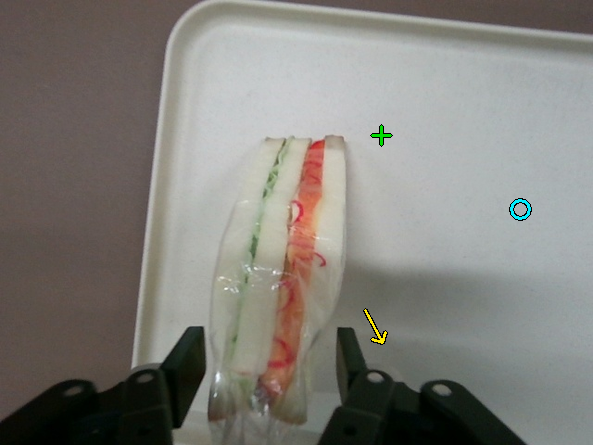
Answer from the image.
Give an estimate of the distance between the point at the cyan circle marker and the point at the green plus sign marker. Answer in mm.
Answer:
91
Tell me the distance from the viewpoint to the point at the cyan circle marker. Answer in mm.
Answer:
206
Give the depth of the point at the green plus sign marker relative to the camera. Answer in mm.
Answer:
209
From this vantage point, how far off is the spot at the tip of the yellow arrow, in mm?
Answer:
216
